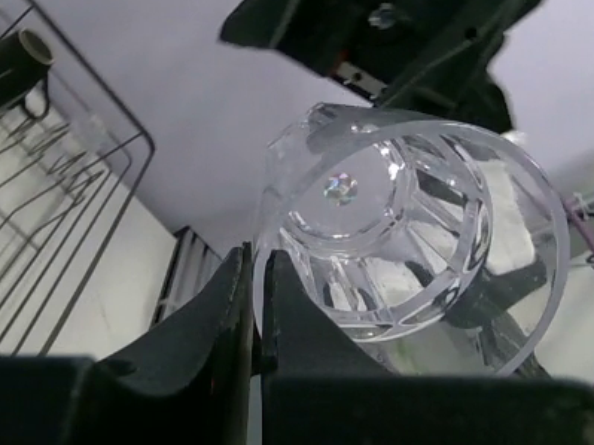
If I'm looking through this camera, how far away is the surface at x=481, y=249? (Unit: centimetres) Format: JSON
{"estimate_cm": 18.2}

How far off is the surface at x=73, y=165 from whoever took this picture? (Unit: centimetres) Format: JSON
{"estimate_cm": 74.6}

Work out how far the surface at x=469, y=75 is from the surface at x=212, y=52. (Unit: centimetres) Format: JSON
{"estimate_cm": 53.3}

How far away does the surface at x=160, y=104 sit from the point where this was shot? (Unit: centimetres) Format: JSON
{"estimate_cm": 83.5}

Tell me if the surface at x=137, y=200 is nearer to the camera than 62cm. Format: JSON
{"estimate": false}

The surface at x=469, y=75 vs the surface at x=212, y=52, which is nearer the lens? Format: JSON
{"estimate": "surface at x=469, y=75"}

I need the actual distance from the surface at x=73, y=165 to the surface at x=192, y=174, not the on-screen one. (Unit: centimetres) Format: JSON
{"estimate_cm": 20.2}

